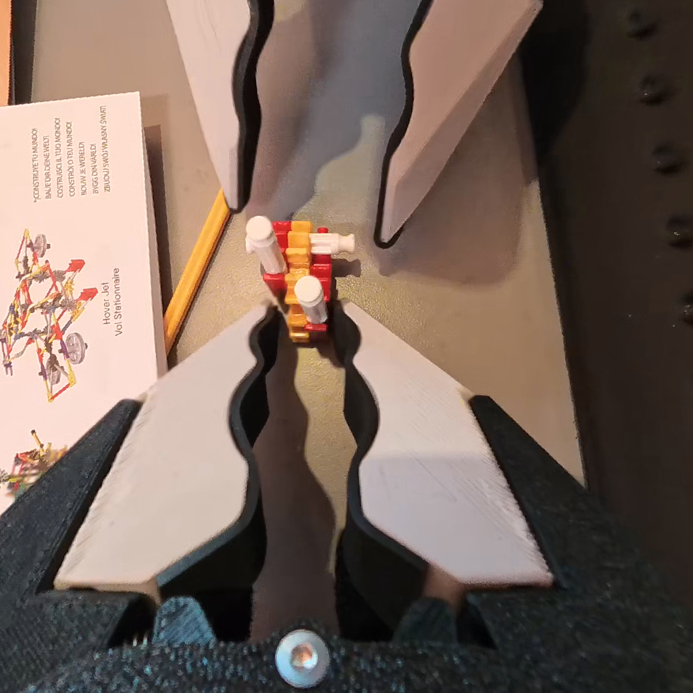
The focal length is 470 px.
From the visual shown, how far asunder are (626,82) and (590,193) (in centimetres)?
3.3

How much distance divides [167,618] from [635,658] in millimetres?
55

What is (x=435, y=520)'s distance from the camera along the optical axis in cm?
7.1

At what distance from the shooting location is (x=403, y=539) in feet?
0.22

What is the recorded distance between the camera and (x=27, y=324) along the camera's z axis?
138 mm

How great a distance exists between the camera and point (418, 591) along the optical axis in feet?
0.22

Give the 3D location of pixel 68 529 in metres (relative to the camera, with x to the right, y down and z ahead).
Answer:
(-0.041, 0.027, 0.066)

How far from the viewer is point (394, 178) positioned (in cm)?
12.2

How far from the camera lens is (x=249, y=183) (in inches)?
5.43

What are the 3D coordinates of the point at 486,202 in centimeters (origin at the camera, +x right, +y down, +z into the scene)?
(4.5, -4.7, 16.0)

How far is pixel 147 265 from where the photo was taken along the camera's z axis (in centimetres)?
14.3

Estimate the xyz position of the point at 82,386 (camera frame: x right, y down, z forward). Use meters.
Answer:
(-0.079, 0.012, 0.136)

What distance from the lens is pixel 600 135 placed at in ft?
0.48

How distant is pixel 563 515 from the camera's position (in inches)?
2.89
